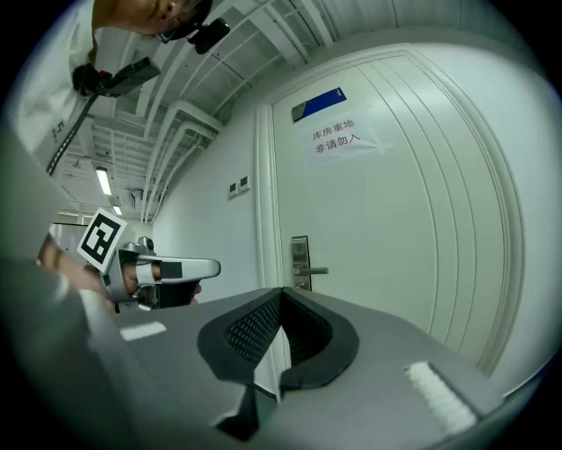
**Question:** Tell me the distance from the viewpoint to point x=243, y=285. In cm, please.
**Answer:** 68.9

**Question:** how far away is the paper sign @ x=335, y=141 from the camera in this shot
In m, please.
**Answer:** 0.464

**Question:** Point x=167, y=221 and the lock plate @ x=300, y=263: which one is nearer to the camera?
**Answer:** lock plate @ x=300, y=263

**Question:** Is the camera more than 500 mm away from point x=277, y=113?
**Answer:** Yes.

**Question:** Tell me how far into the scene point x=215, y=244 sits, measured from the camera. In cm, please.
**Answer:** 88.4

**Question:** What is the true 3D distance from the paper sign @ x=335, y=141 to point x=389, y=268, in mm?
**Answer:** 506

